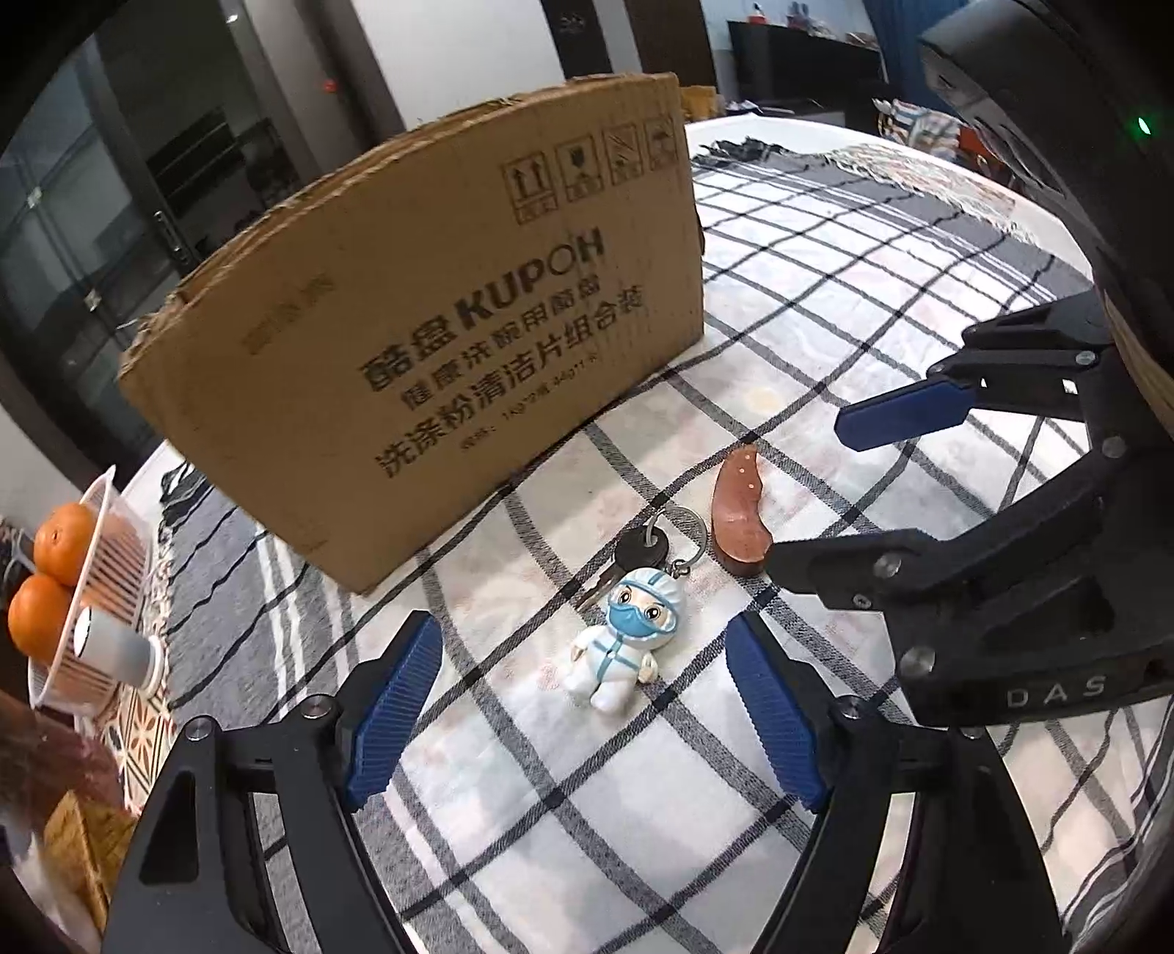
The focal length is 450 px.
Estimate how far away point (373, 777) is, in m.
0.066
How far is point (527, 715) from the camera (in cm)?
14.9
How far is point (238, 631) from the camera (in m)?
0.200
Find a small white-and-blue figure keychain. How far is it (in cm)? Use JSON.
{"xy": [613, 657], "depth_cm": 13.7}
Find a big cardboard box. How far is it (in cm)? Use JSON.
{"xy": [442, 306], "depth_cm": 13.6}
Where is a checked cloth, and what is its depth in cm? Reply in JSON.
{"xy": [536, 823], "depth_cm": 12.6}
